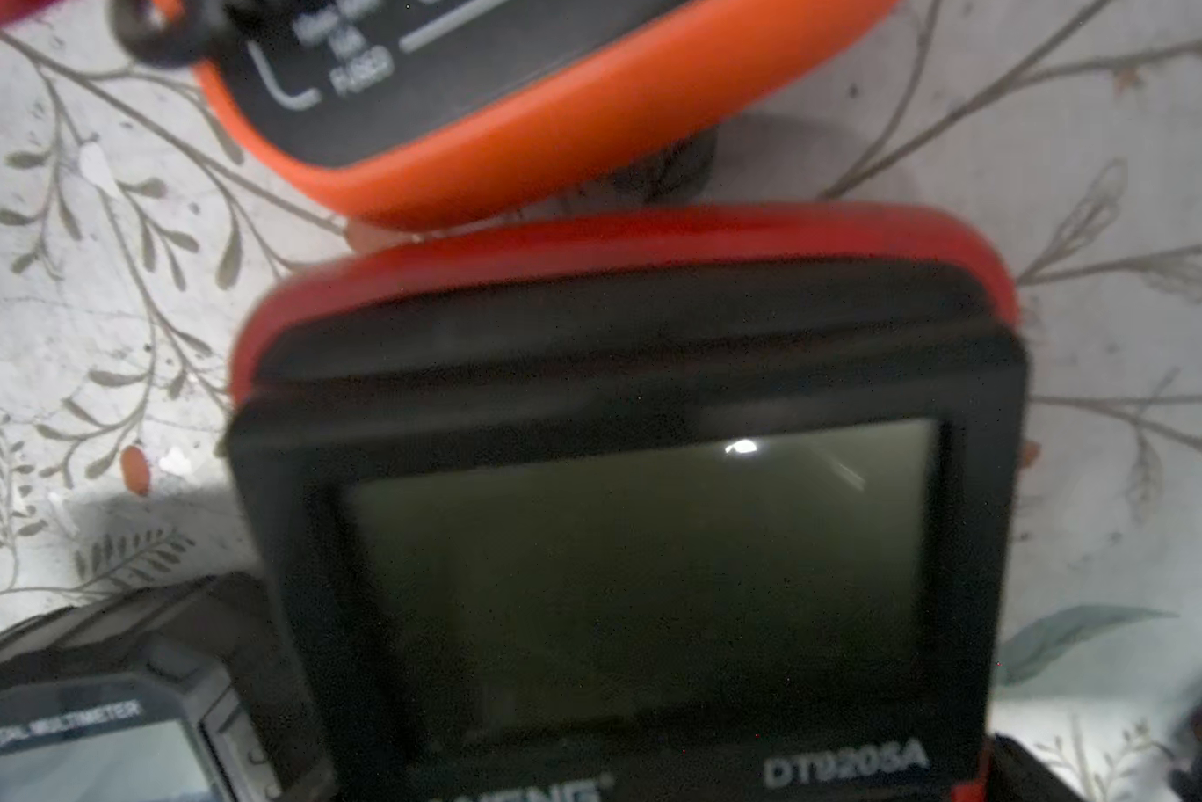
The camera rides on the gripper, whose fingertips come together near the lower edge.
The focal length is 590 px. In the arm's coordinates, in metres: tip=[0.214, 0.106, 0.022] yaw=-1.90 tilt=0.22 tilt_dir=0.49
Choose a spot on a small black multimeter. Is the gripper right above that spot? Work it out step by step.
Small black multimeter: pixel (101, 742)
Spot straight below the gripper: (693, 770)
Offset right in the image: about -0.100 m
Offset up in the image: about -0.001 m
Image right, in the arm's axes = (cos(yaw), sin(yaw)) = (cos(-1.90), sin(-1.90)) = (-0.323, -0.946)
Image up, in the arm's axes = (-sin(yaw), cos(yaw)) = (0.946, -0.323)
Move = offset right * image right + offset up * image up = -0.100 * (-0.323, -0.946) + (-0.001) * (0.946, -0.323) = (0.031, 0.095) m
Goal = tip + move = (0.214, 0.106) + (0.031, 0.095) = (0.245, 0.201) m
Length of the move = sqrt(0.031^2 + 0.095^2) = 0.100 m
Lined up (within 0.02 m)? 0.100 >= 0.02, so no
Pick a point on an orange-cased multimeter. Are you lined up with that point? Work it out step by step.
Orange-cased multimeter: pixel (464, 61)
Spot straight below the gripper: (693, 770)
Offset right in the image: about -0.018 m
Offset up in the image: about 0.090 m
Image right, in the arm's axes = (cos(yaw), sin(yaw)) = (cos(-1.90), sin(-1.90)) = (-0.323, -0.946)
Image up, in the arm's axes = (-sin(yaw), cos(yaw)) = (0.946, -0.323)
Move = offset right * image right + offset up * image up = -0.018 * (-0.323, -0.946) + 0.090 * (0.946, -0.323) = (0.091, -0.012) m
Goal = tip + move = (0.214, 0.106) + (0.091, -0.012) = (0.305, 0.094) m
Length of the move = sqrt(0.091^2 + (-0.012)^2) = 0.092 m
Lined up (within 0.02 m)? 0.092 >= 0.02, so no
